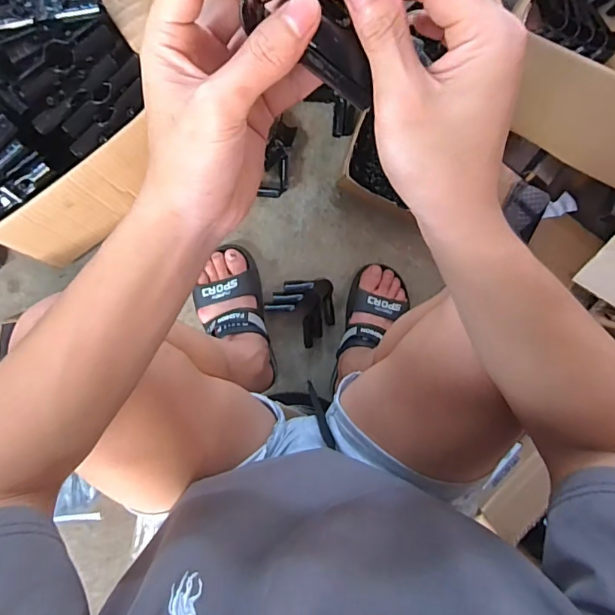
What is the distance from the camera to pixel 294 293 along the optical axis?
76.4cm

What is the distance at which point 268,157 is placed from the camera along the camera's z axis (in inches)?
28.93

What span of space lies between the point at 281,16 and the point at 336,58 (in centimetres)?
4.9

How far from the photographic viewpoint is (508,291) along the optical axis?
0.832ft

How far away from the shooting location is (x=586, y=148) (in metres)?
0.697

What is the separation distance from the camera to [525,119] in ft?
2.349

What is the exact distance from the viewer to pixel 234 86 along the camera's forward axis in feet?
0.654

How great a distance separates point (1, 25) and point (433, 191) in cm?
58.4

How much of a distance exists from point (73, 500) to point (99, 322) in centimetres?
57.9

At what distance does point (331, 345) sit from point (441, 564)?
1.714 ft

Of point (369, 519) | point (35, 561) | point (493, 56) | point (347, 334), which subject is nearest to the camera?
point (493, 56)

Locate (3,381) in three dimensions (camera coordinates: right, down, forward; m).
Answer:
(-0.183, 0.045, 0.269)

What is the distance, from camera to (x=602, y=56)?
667 mm

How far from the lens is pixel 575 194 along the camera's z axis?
78.1cm

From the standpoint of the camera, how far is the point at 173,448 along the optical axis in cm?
40.8

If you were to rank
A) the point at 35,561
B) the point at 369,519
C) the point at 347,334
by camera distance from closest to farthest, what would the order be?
1. the point at 35,561
2. the point at 369,519
3. the point at 347,334

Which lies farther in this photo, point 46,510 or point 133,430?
point 133,430

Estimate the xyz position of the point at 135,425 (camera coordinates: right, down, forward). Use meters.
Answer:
(-0.143, 0.098, 0.372)

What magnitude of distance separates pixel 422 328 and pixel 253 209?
432 mm

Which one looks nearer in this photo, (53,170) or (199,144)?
(199,144)

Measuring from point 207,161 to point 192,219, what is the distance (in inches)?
1.45

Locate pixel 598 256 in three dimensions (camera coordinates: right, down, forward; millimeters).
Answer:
(425, -74, 653)
